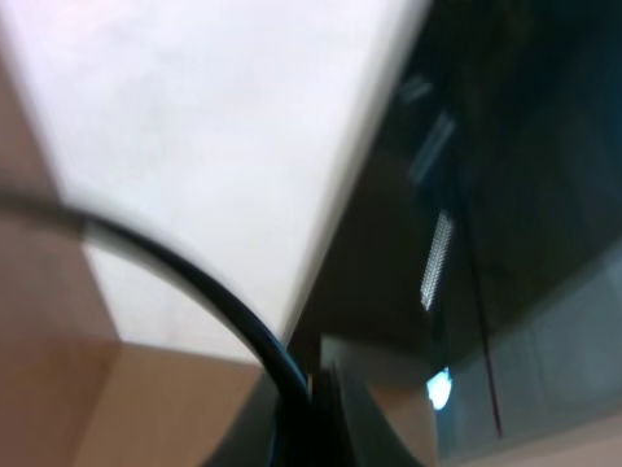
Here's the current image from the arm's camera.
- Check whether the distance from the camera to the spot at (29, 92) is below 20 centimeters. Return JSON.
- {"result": false}
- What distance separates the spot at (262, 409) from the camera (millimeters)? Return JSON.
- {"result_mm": 69}
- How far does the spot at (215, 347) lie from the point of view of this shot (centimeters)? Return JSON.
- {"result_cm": 98.2}
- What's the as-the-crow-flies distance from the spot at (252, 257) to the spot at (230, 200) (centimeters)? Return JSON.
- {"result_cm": 13.5}
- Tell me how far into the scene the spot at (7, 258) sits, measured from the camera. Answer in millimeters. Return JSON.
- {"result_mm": 486}
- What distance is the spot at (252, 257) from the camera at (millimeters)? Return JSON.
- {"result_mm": 678}
